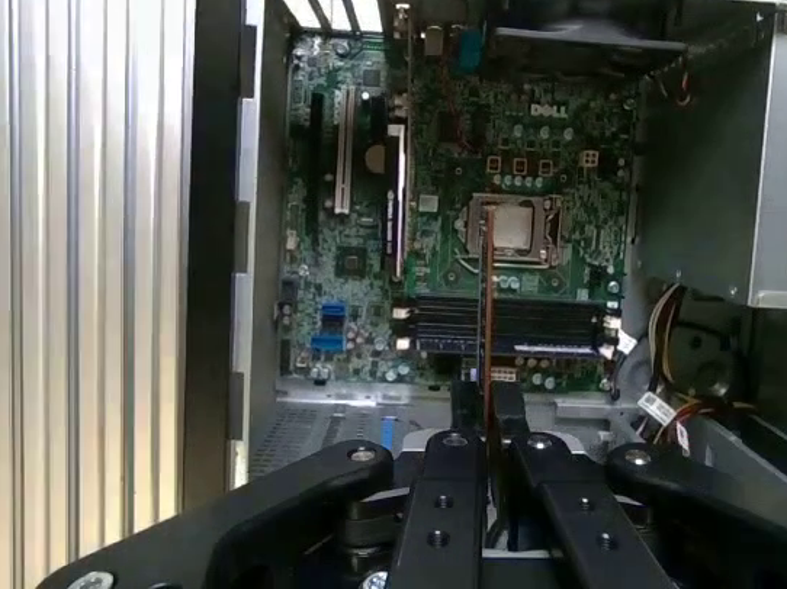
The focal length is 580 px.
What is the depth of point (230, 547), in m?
0.085
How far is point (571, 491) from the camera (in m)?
0.097
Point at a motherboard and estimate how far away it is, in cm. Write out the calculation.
Position in the image: (533, 150)
Edge pixels: (285, 207), (627, 224)
Apparent span = √((627 − 285)² + (224 − 207)²) = 342 px
Actual span ≈ 24.4 cm
Distance from the camera = focal length × actual span ÷ apparent span = 580 × 24.4 ÷ 342 = 41.4 cm
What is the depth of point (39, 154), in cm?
40.6
